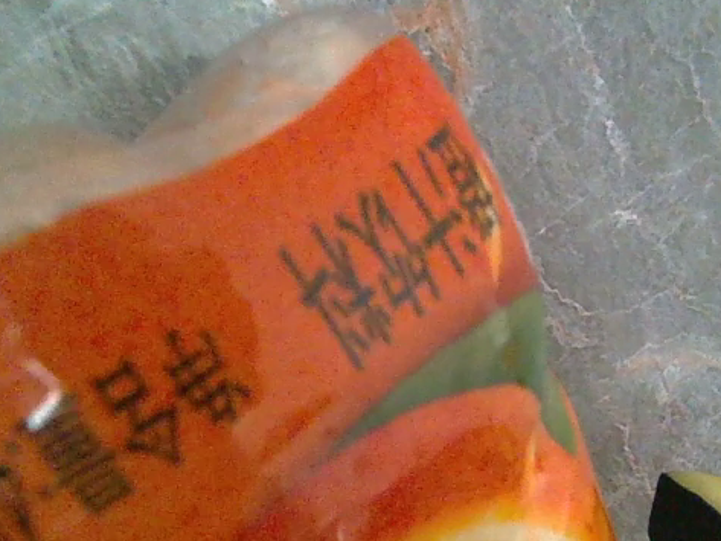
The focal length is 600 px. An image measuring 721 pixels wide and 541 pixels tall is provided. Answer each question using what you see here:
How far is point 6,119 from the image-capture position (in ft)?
0.260

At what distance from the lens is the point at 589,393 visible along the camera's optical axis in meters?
0.111

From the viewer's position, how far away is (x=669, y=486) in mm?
83

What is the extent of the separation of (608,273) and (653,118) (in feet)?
0.092

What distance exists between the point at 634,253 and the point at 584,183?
0.69 inches

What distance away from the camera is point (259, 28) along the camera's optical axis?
0.276 ft

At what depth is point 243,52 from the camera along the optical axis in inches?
3.30

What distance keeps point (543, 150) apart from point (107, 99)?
0.066 meters

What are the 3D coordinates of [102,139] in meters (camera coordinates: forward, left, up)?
(0.082, 0.035, 0.018)

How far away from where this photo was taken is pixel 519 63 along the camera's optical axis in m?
0.095

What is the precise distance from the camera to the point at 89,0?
0.079m

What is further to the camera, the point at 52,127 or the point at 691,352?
the point at 691,352

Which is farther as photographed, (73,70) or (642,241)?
(642,241)

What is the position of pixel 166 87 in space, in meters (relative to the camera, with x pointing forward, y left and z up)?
(0.083, 0.026, 0.025)

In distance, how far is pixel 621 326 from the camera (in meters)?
0.110

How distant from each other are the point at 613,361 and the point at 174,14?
94mm
